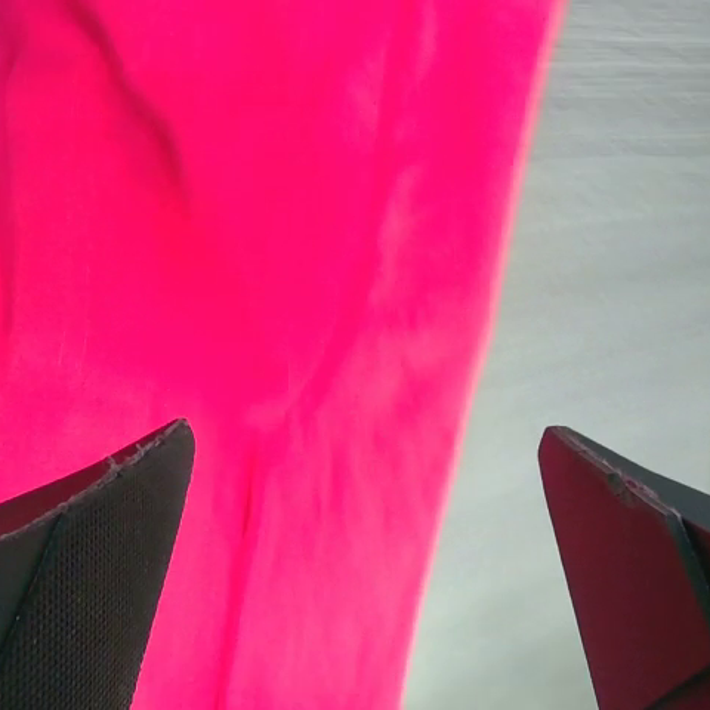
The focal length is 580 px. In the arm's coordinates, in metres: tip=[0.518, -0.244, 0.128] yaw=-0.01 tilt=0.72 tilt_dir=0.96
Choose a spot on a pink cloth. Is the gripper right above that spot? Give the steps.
Pink cloth: pixel (230, 210)
Spot straight below the gripper: (262, 335)
Error right in the image: about -0.009 m
Error up in the image: about 0.050 m
Image right, in the arm's axes = (cos(yaw), sin(yaw)) = (cos(-0.01), sin(-0.01)) = (1.000, -0.010)
Image up, in the arm's axes = (-sin(yaw), cos(yaw)) = (0.010, 1.000)
Move = error right * image right + error up * image up = -0.009 * (1.000, -0.010) + 0.050 * (0.010, 1.000) = (-0.008, 0.050) m
Target = tip + move = (0.518, -0.244) + (-0.008, 0.050) = (0.510, -0.194) m
Distance to move = sqrt((-0.008)^2 + 0.050^2) = 0.051 m
Lined up (within 0.02 m)? 0.051 >= 0.02, so no
